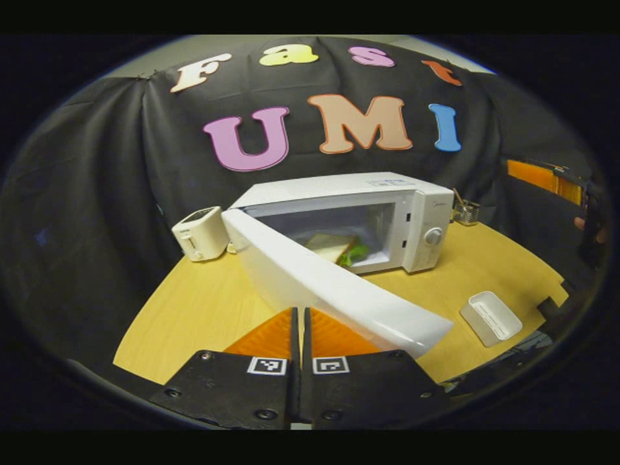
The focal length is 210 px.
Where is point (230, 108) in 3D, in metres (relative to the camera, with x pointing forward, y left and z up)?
(0.547, 0.265, 0.487)

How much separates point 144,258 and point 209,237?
0.36 metres

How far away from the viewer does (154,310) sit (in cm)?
38.6

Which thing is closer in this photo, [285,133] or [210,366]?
[210,366]

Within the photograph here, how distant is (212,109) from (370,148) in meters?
0.59

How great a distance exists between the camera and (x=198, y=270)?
1.839ft

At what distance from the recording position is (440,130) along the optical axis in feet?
2.02

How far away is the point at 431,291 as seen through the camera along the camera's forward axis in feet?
1.21

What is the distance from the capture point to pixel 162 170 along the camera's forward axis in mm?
609

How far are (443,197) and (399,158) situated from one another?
0.45m

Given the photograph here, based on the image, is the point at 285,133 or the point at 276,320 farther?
the point at 285,133

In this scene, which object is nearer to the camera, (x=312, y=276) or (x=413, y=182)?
(x=312, y=276)

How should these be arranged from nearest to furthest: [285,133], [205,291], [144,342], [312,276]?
[312,276] → [144,342] → [205,291] → [285,133]

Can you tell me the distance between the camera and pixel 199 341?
302 millimetres

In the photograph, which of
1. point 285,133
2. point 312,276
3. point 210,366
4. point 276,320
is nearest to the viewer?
point 210,366

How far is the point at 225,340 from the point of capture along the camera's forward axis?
30.9 centimetres

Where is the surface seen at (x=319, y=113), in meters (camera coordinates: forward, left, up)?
(0.591, -0.036, 0.459)

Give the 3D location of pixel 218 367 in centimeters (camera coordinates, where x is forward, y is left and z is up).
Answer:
(6.0, 3.6, -6.2)

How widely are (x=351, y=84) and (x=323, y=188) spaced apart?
1.743ft

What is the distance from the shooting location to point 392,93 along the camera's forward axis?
553mm

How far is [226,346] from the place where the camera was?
295 mm

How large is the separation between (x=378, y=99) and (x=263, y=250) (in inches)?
29.02

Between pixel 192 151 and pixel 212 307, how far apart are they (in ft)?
1.98
